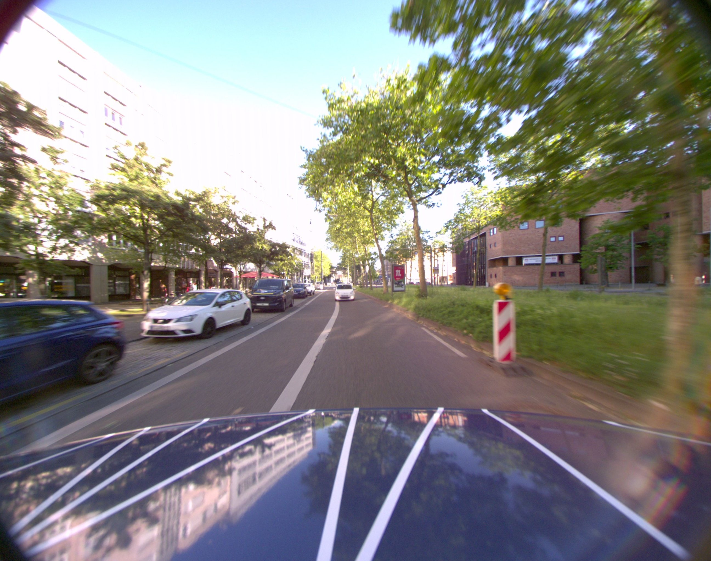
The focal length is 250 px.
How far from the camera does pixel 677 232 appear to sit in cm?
322

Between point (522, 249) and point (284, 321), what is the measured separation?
170 feet

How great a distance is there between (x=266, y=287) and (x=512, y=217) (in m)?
13.8

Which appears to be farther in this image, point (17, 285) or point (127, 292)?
point (127, 292)

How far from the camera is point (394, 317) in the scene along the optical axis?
11.3m

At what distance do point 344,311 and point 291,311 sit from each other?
367 centimetres

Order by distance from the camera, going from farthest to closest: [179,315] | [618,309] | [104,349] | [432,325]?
[618,309], [432,325], [179,315], [104,349]

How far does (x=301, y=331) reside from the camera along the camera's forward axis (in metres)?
8.64

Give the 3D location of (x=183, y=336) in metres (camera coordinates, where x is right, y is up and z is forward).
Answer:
(-4.62, -1.42, 6.64)

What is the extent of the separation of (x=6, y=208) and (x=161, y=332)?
32.5ft

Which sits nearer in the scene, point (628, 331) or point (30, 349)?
point (30, 349)

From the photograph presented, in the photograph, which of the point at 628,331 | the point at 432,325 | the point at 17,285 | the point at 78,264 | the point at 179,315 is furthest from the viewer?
the point at 78,264

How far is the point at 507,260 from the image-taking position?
180ft

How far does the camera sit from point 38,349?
3.34 metres

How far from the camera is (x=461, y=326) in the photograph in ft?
22.5

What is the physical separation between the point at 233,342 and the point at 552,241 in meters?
56.7

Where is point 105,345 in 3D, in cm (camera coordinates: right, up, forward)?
(-428, -106, 426)

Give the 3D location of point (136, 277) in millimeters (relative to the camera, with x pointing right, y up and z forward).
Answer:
(-23718, 572, 26849)

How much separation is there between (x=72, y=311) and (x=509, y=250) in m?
57.5

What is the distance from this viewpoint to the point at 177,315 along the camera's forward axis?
22.9ft

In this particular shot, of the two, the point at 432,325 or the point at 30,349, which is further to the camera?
the point at 432,325

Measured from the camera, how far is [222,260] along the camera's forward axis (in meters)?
18.2

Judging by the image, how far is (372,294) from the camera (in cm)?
2456
